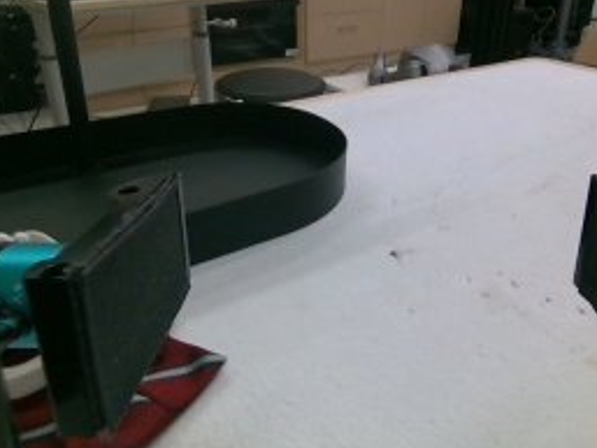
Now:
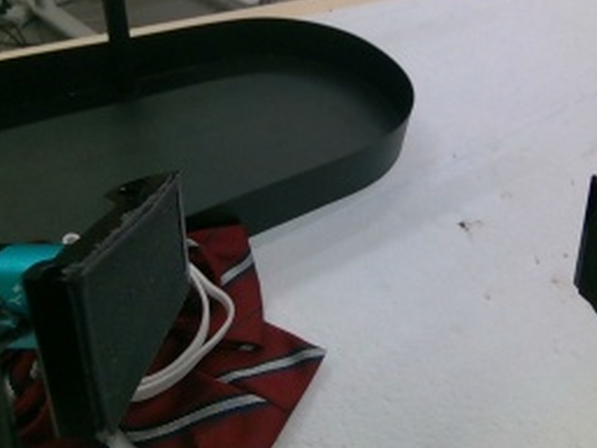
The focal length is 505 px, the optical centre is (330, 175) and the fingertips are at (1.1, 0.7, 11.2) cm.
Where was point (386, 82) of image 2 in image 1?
[324, 142]
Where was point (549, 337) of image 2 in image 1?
[474, 343]
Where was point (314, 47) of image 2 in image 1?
[266, 127]
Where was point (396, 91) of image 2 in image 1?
[330, 144]
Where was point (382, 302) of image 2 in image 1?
[297, 319]
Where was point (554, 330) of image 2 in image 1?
[480, 337]
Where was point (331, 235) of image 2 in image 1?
[257, 267]
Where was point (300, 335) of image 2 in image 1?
[204, 346]
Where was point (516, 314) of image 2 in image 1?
[441, 324]
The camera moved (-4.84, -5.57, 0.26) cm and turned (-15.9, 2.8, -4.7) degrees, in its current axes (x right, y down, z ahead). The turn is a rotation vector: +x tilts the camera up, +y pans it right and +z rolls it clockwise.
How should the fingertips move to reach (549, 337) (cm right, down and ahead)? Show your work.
Match in image 1: (474, 343)
Lens distortion: small
Corrected for the turn = (474, 343) rotated by (15.9, -2.8, 4.7) degrees = (433, 205)
Disparity in y = 205 - 337 = -132 px
Pixels from centre = 205 - 175 = 30 px
Depth = (focal length × move down - pixels from centre × move ahead) / disparity = (505 × (-5.57) - 30 × 0.26) / (-132) = (-2812.85 - 7.8) / (-132) = -2820.65 / (-132) = 21.4 cm
Right of the camera ≈ 9.4 cm
Down from the camera ≈ 7.0 cm
Offset = (right, down, depth) - fingertips = (9.4, 7.0, 21.4) - (1.1, 0.7, 11.2) = (8.3, 6.3, 10.2) cm
Between the fingers? no
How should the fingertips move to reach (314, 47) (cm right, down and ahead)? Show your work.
Match in image 1: (266, 127)
Lens distortion: small
Corrected for the turn = (266, 127) rotated by (15.9, -2.8, 4.7) degrees = (246, -30)
Disparity in y = -30 - 47 = -77 px
Pixels from centre = -30 - 175 = -205 px
Depth = (focal length × move down - pixels from centre × move ahead) / disparity = (505 × (-5.57) - (-205) × 0.26) / (-77) = (-2812.85 - (-53.3)) / (-77) = -2759.55 / (-77) = 35.8 cm
Right of the camera = (x - centre x) × depth / focal length = (314 - 330) × 35.8 / 505 = -1.1 cm
Down from the camera = (y - centre y) × depth / focal length = (47 - 175) × 35.8 / 505 = -9.1 cm
Offset = (right, down, depth) - fingertips = (-1.1, -9.1, 35.8) - (1.1, 0.7, 11.2) = (-2.2, -9.8, 24.6) cm
Between the fingers? no
